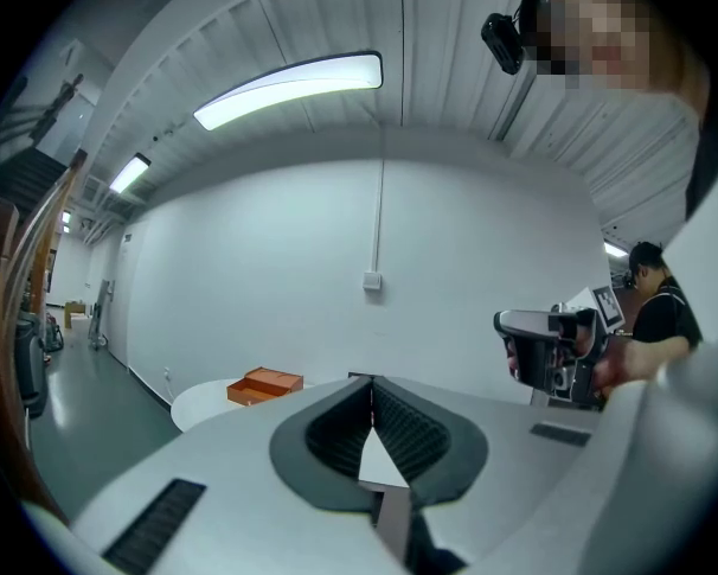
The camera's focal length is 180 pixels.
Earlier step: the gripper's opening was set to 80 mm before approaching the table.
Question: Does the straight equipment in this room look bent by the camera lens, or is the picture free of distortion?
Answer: The picture has strong wide-angle distortion, with straight lines looking curved.

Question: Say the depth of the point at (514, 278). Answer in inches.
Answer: 32.8

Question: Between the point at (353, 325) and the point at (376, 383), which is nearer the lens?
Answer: point at (376, 383)

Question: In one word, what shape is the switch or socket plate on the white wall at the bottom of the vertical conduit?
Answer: Square

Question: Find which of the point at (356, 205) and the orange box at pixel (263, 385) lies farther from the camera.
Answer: point at (356, 205)

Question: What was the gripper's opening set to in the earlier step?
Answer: The gripper's opening was set to 80 mm.

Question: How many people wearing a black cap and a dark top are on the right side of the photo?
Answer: One person

